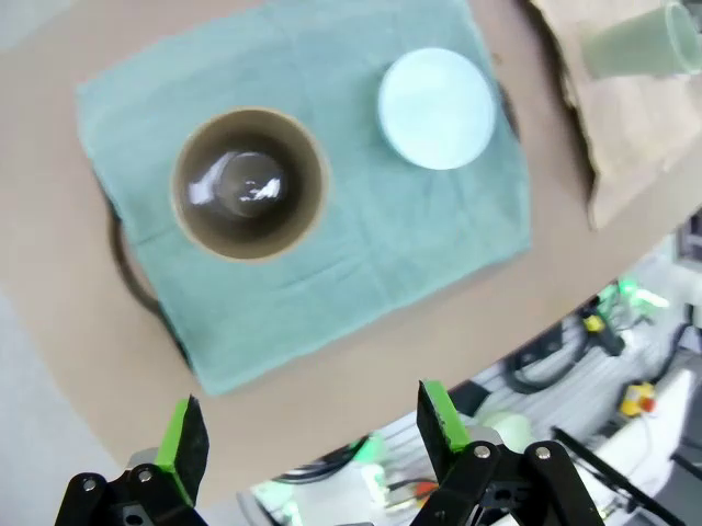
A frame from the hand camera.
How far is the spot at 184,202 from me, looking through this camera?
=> 21.8 centimetres.
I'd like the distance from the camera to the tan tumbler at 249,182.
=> 35.8 centimetres.
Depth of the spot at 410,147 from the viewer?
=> 33.4 centimetres.
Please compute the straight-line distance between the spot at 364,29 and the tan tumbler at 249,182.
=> 19.1 centimetres.
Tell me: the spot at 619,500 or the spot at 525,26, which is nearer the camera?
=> The spot at 525,26.
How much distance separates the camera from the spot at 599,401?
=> 79.0 centimetres.
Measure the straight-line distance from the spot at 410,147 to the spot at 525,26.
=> 26.0 centimetres.
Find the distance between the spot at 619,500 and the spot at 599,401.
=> 43.5 centimetres.
